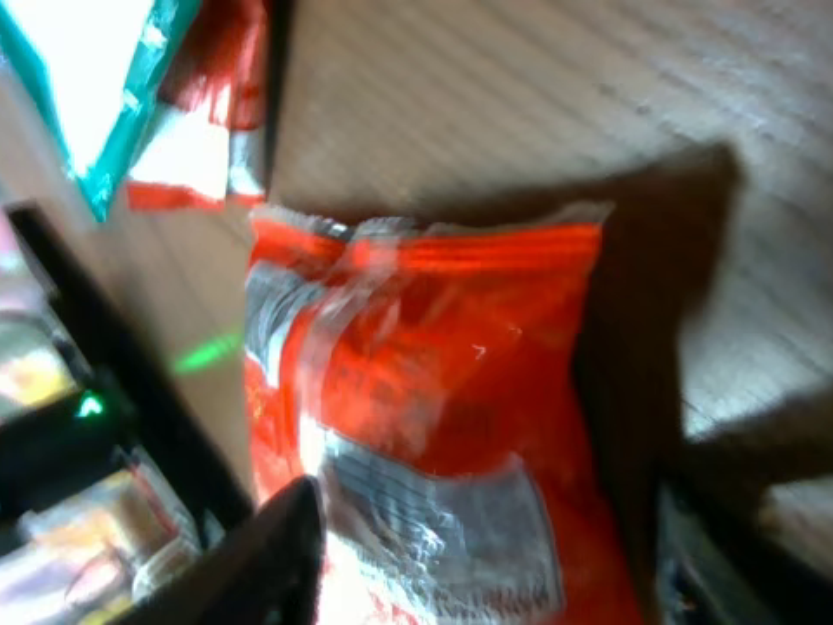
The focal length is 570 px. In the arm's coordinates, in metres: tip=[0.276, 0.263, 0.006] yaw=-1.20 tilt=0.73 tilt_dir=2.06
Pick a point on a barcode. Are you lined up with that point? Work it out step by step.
Barcode: pixel (278, 289)
Going straight down, the gripper lands at: (474, 517)
Error right in the image ≈ -0.051 m
Error up in the image ≈ 0.025 m
Image right, in the arm's axes = (cos(yaw), sin(yaw)) = (cos(-1.20), sin(-1.20)) = (0.362, -0.932)
Image up, in the arm's axes = (-sin(yaw), cos(yaw)) = (0.932, 0.362)
Move = error right · image right + error up · image up = -0.051 · (0.362, -0.932) + 0.025 · (0.932, 0.362) = (0.005, 0.057) m
Target = tip + move = (0.276, 0.263) + (0.005, 0.057) = (0.281, 0.320) m
Length of the move = √(0.005² + 0.057²) = 0.057 m
Lined up (within 0.02 m)? 0.057 ≥ 0.02, so no
